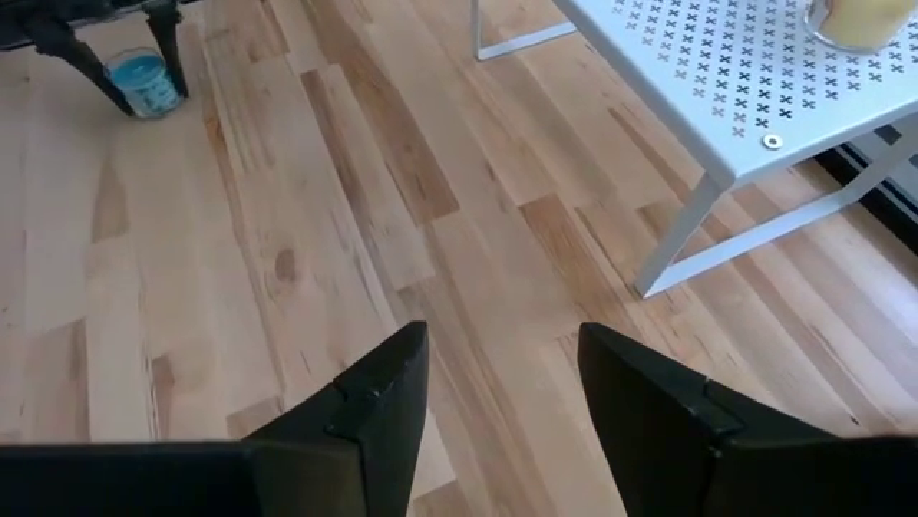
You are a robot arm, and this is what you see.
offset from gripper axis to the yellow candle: right 21 cm and up 9 cm
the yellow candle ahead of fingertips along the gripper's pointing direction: 19 cm
